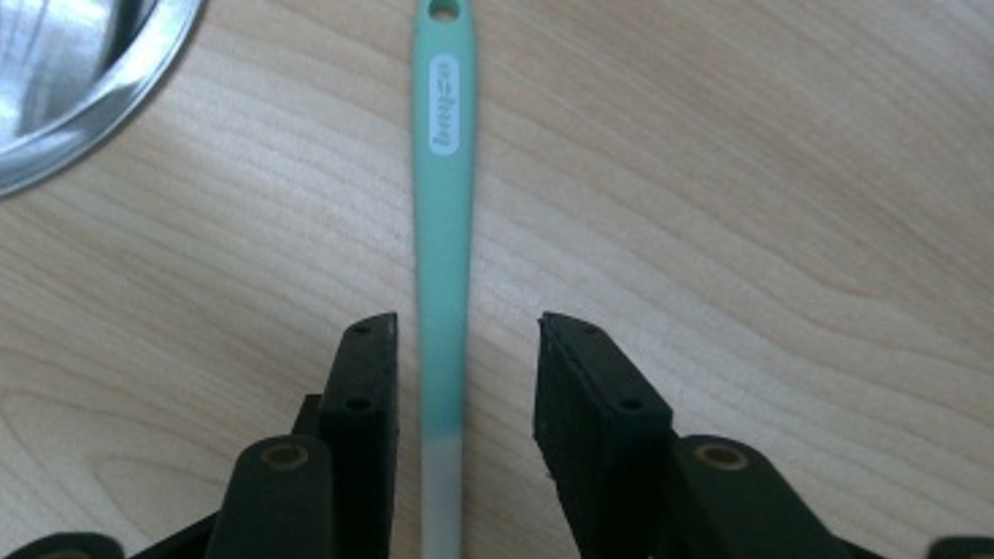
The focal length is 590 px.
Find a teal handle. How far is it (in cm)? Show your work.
Position in the image: (444, 44)
Opposite edges: (417, 220), (471, 220)
Apparent size = 471 - 417 = 54 px
True size ≈ 1.3 cm
Depth = focal length × true size / apparent size = 590 × 1.3 / 54 = 14.2 cm
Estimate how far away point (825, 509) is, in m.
0.14
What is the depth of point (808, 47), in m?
0.14
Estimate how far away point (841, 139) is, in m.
0.14
